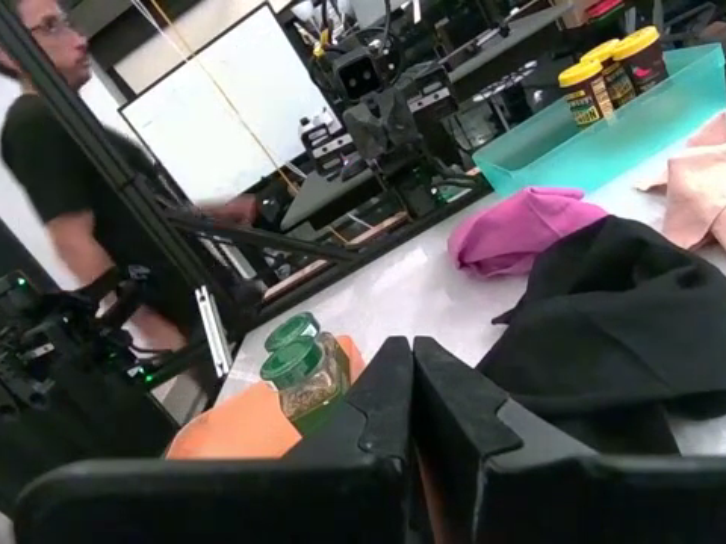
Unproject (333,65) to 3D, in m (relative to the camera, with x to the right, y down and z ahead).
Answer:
(-0.035, -0.244, 0.580)

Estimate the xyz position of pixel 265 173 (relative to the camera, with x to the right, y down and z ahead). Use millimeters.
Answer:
(-633, -645, 3208)

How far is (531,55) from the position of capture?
1.02 m

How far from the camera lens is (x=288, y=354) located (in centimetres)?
34.6

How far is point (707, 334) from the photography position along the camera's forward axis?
0.25m

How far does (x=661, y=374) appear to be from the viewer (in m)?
0.24

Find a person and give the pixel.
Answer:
(65, 166)

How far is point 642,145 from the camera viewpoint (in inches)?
21.08

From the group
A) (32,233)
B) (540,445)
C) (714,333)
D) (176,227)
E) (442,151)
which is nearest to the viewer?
(540,445)

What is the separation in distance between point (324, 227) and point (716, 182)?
86.6 centimetres

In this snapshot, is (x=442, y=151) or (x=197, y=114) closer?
(x=442, y=151)

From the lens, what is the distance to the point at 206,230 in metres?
0.76

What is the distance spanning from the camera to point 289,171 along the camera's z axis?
126.01 inches

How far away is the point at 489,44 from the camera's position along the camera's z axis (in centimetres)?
107.0

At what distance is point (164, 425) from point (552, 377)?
2.55m

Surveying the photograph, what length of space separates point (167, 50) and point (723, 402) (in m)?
3.47

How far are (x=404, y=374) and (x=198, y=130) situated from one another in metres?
3.29

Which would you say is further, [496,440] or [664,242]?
[664,242]
